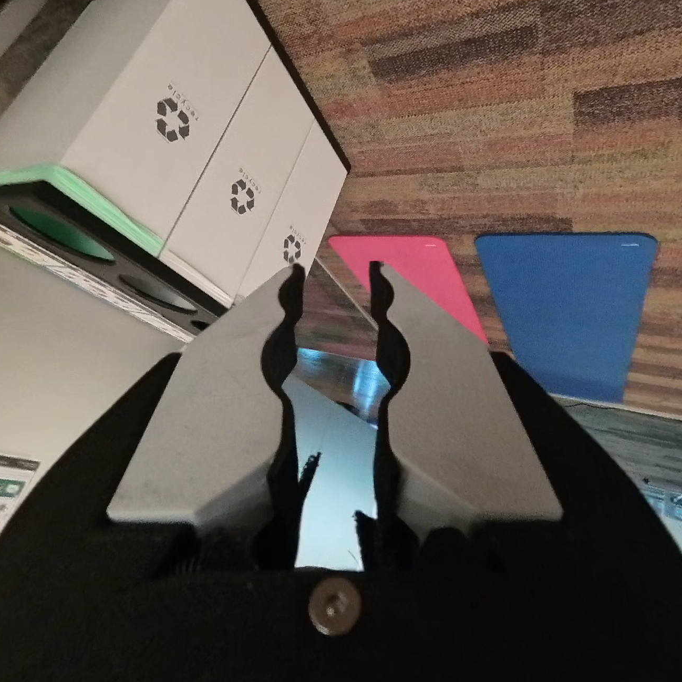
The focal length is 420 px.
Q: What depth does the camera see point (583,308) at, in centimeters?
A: 193.2
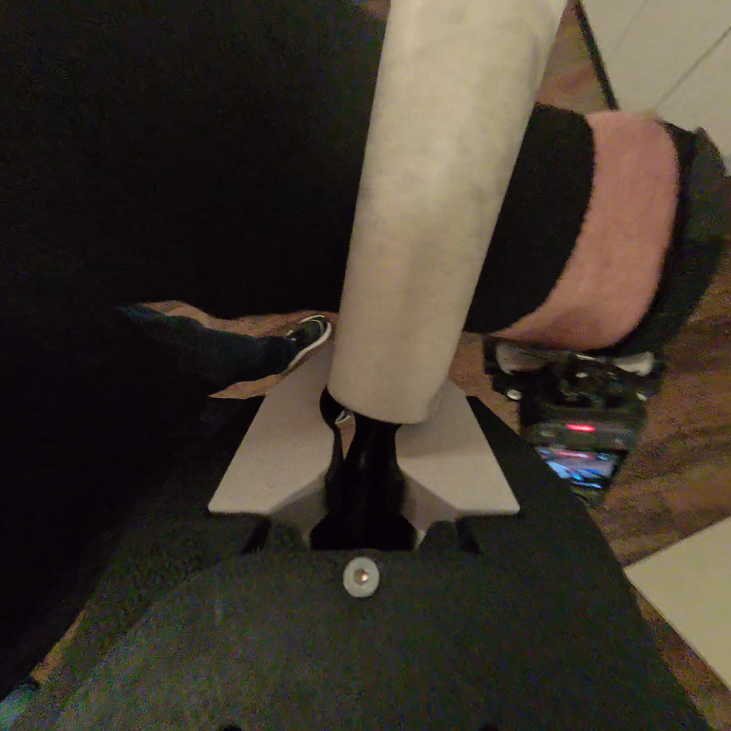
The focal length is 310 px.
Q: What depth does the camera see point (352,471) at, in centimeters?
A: 9.5
